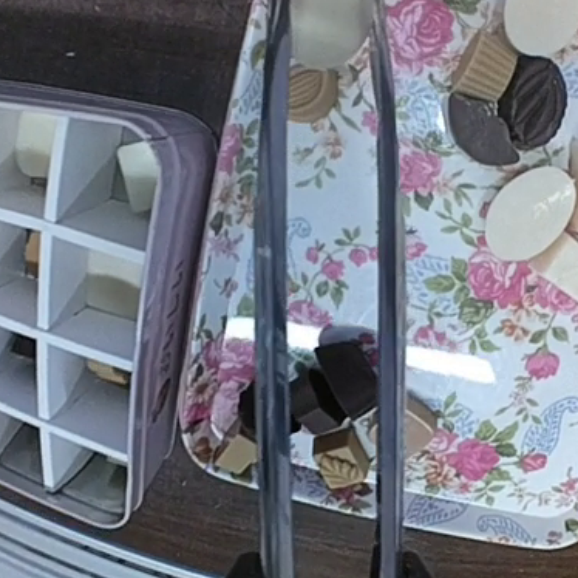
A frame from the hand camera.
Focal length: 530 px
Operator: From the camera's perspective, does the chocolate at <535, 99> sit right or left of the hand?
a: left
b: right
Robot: b
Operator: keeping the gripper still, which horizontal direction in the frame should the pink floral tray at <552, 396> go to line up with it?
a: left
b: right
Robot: a
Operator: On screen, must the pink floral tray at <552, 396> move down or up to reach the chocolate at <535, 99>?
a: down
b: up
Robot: b
